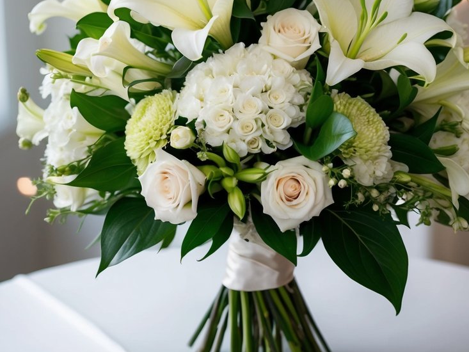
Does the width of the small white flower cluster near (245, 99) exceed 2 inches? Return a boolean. True
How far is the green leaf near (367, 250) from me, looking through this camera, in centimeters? Approx. 94.2 centimeters
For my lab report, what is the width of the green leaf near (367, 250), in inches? Approx. 2.4 inches
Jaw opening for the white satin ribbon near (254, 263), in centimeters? Approx. 6.5 centimeters
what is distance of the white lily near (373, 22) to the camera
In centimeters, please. Approx. 95.6 centimeters
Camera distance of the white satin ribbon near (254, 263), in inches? Approx. 40.9 inches
